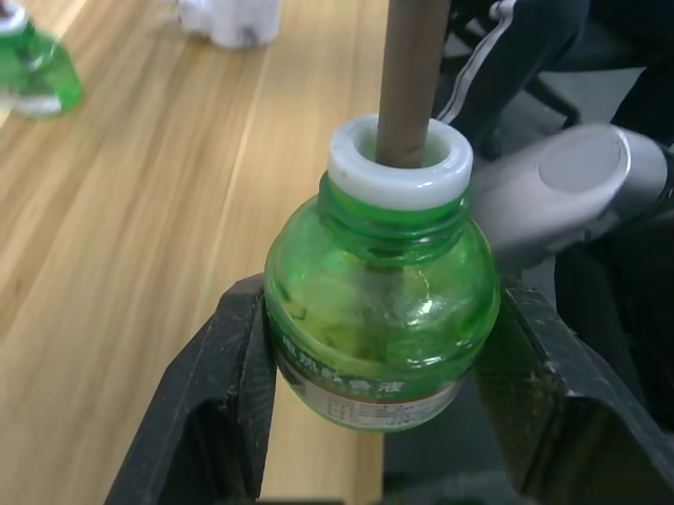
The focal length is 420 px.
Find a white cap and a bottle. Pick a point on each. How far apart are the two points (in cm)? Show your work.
White cap: pixel (436, 184), depth ≈ 5.5 cm
Bottle: pixel (382, 289), depth ≈ 6.4 cm
Gap across the image ≈ 1.6 cm
Depth gap = 6.4 - 5.5 = 0.9 cm
Straight-line distance = √(gap across the image² + depth gap²) = √(1.6² + 0.9²) = 1.8 cm
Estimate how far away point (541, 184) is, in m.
0.321
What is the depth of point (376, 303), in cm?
6.4
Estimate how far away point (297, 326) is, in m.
0.069
